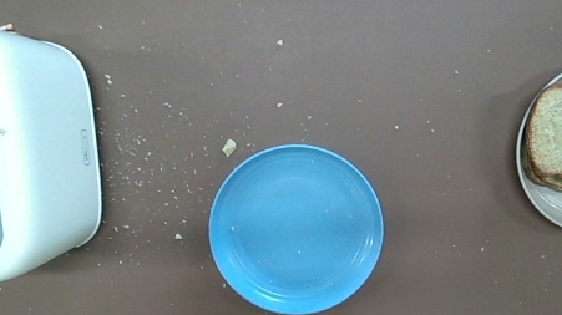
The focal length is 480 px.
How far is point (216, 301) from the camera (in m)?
0.58
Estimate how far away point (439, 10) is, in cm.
54.0
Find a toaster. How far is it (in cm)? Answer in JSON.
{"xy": [3, 172], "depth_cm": 39.2}
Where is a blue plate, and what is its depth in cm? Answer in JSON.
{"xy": [295, 220], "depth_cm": 56.4}
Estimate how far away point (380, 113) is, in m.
0.55
